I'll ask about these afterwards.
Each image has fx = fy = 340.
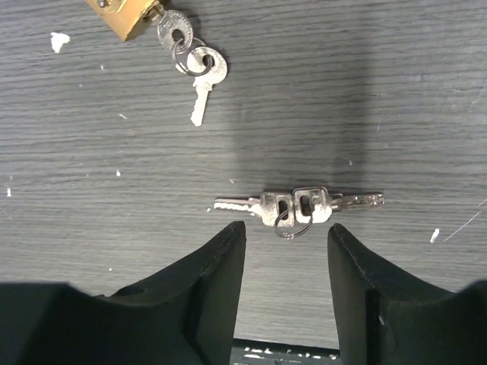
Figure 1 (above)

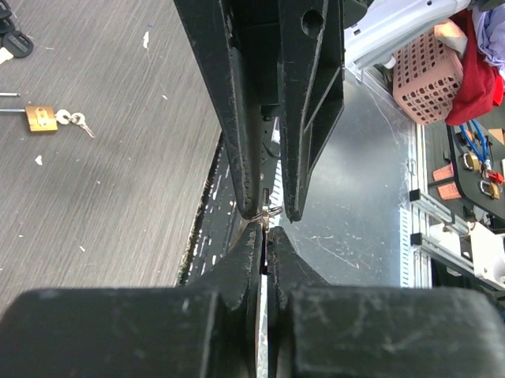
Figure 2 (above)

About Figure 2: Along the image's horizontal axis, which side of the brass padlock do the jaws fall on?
Right.

